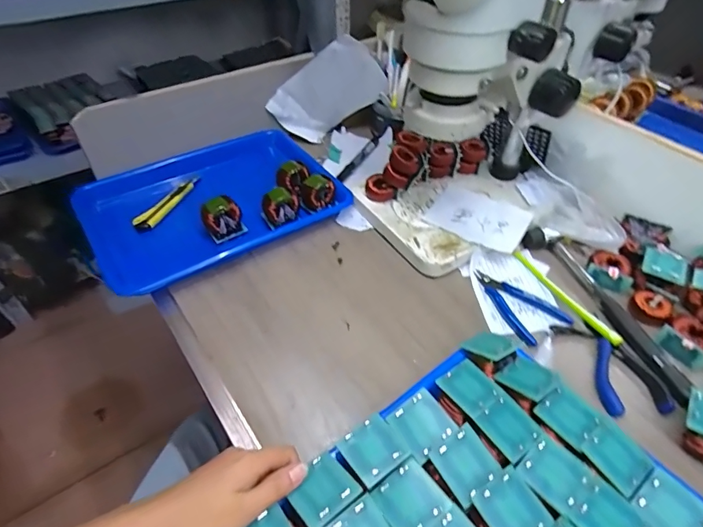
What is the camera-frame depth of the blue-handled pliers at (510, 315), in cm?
52.0
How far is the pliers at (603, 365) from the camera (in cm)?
45.5
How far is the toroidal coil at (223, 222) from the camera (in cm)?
57.1
